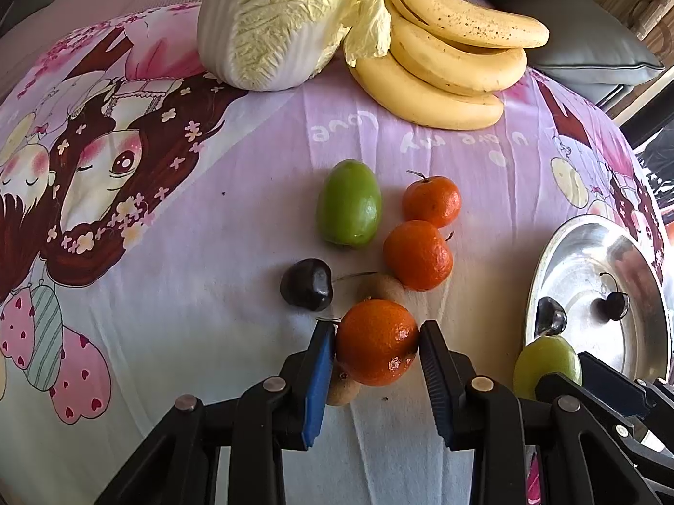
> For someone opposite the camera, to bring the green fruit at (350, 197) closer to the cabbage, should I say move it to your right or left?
right
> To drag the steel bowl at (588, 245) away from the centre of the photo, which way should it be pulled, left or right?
right
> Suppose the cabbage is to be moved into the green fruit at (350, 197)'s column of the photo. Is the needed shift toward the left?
no
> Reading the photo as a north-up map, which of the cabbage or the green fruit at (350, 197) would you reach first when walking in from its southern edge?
the green fruit
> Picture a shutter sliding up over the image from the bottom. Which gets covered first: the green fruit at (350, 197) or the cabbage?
the green fruit
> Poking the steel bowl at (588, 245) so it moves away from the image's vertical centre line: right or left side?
left
